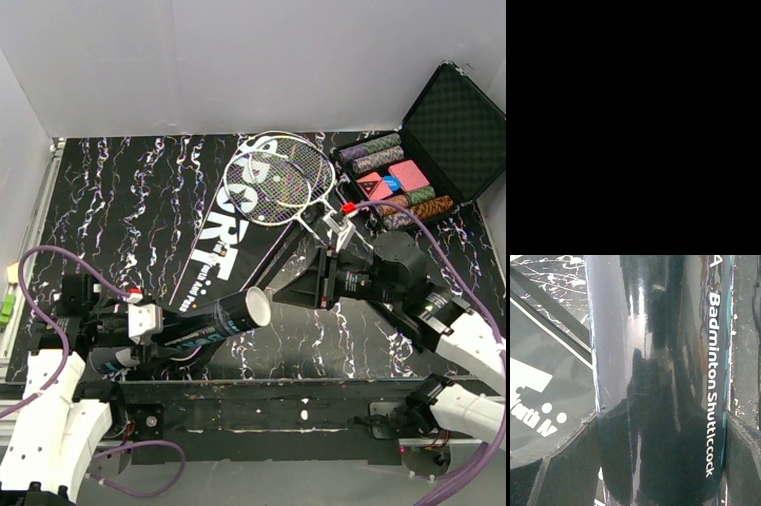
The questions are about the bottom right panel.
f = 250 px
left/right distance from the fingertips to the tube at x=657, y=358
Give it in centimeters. 0.1 centimeters to the left.
